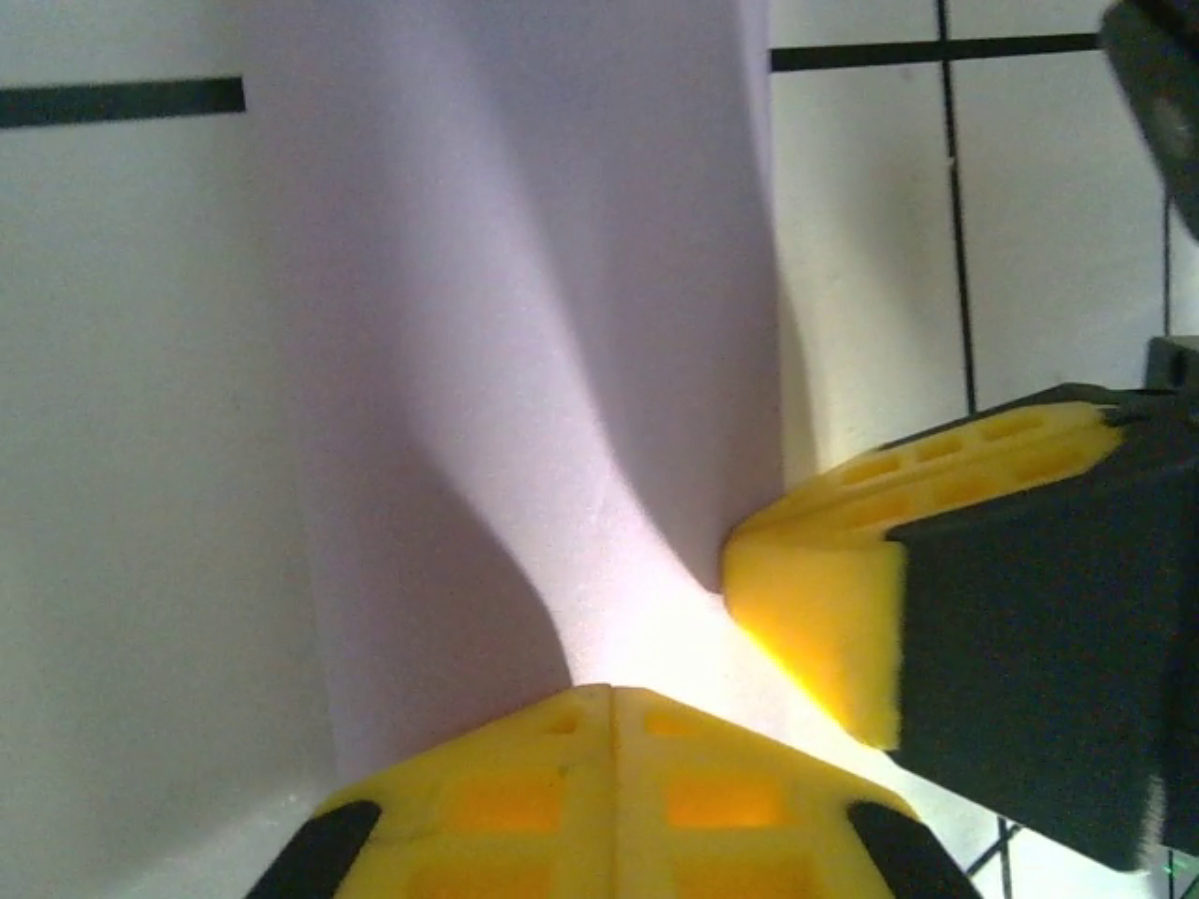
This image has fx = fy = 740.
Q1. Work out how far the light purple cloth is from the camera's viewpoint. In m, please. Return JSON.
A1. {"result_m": 0.108}

